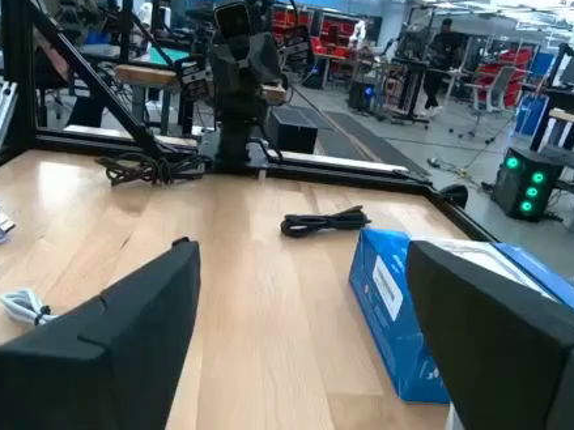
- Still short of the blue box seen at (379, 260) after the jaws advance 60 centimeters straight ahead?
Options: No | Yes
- No
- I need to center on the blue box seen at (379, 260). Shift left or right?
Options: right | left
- right
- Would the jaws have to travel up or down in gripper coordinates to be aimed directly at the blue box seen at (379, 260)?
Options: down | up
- down
